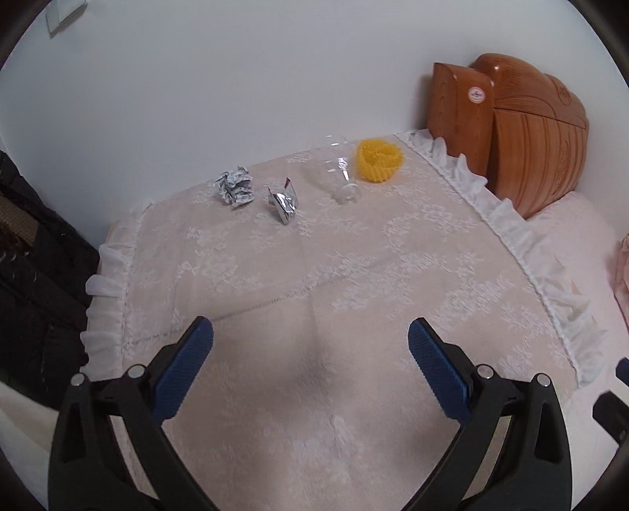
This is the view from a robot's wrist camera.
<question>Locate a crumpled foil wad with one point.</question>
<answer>[235, 186]</answer>
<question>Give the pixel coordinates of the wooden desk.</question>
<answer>No wooden desk in view, so I can't say.</answer>
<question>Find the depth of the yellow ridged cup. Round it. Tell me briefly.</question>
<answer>The distance between the lens and the yellow ridged cup is 35 centimetres.</answer>
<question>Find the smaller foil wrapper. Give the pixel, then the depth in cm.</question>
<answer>[283, 202], 31 centimetres</answer>
